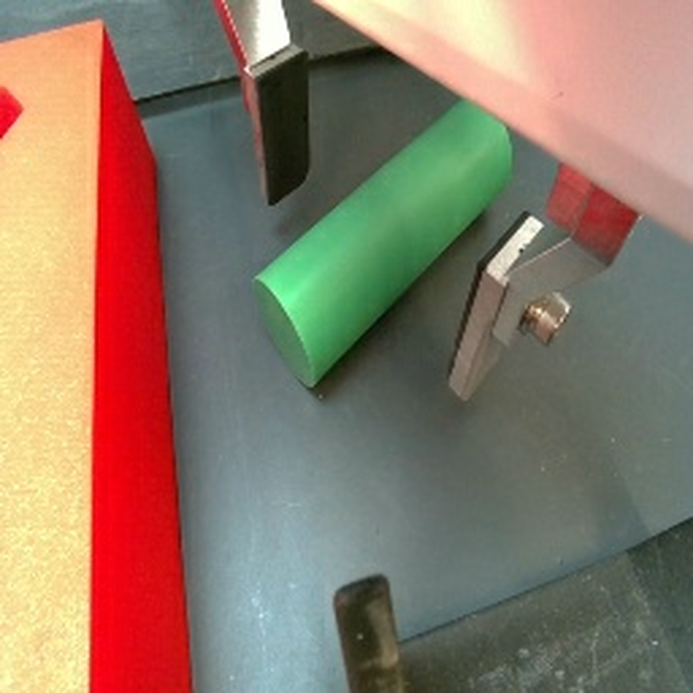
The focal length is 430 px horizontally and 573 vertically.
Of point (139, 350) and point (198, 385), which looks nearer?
point (139, 350)

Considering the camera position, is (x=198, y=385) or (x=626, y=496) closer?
(x=626, y=496)

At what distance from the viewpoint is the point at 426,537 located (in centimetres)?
12.4

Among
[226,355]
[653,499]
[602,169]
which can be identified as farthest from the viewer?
[226,355]

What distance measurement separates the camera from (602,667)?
0.102 meters

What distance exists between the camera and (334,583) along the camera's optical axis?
120 millimetres

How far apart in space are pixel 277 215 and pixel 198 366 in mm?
62

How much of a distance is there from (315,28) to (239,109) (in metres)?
0.050

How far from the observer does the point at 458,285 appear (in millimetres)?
162

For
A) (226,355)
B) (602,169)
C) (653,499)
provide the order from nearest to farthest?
(602,169) → (653,499) → (226,355)

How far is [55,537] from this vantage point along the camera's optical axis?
3.14 inches

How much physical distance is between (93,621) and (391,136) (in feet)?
0.602

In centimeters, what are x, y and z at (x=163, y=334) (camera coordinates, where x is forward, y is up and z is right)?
(15.7, 0.4, -6.5)

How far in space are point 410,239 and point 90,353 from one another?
0.096 meters

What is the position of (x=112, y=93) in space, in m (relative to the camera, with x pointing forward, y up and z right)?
(0.158, 0.072, -0.085)

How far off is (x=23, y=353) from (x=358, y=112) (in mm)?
167

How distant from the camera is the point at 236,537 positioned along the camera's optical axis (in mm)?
128

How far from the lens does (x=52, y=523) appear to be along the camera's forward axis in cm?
8.1

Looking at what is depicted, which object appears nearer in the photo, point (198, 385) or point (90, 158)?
point (90, 158)

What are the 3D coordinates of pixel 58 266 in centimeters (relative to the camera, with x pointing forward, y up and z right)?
(11.0, 1.6, -7.3)

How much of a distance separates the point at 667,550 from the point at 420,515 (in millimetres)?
62

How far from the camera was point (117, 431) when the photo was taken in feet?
0.330

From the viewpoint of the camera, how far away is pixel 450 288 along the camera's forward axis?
0.532 ft
